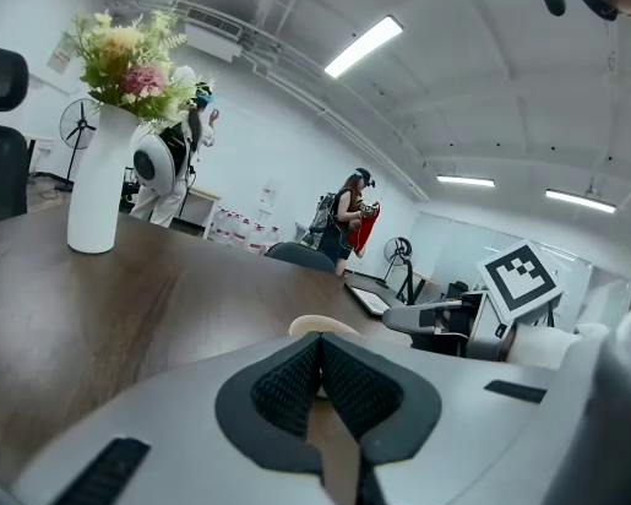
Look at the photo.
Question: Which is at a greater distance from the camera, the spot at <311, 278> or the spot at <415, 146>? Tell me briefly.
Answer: The farther one is the spot at <415, 146>.

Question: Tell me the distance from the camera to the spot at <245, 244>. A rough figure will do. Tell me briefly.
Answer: 276 cm from the camera.

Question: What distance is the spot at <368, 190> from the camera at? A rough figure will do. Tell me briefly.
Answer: Its depth is about 400 cm.

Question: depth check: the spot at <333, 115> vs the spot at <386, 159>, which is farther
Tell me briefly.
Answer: The spot at <386, 159> is further away.

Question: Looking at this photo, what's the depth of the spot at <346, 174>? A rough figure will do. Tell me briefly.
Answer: Approximately 362 cm.

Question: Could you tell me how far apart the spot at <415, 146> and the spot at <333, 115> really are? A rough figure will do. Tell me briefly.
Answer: It comes to 255 cm.

